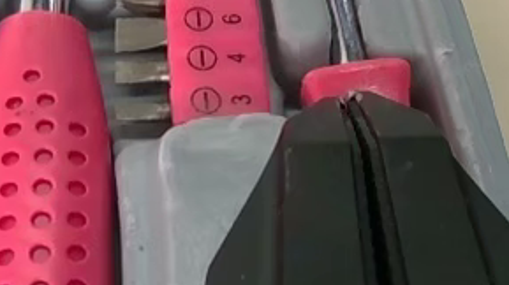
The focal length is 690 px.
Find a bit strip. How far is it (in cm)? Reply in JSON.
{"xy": [199, 9], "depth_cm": 12.1}
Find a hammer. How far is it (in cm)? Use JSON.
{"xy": [23, 185], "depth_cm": 9.9}
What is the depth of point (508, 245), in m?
0.066
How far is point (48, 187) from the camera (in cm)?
10.1
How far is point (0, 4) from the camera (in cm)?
12.2
